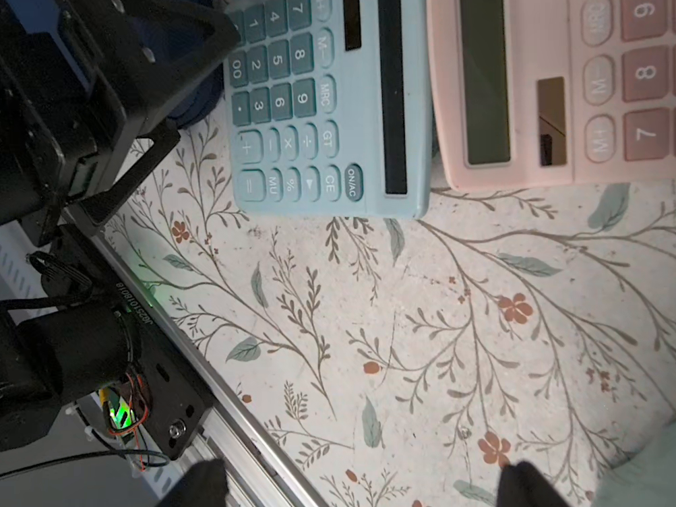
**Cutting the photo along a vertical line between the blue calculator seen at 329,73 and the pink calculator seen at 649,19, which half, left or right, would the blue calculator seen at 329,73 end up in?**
Left

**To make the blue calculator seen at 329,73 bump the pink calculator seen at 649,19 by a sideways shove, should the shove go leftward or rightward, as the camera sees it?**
Rightward

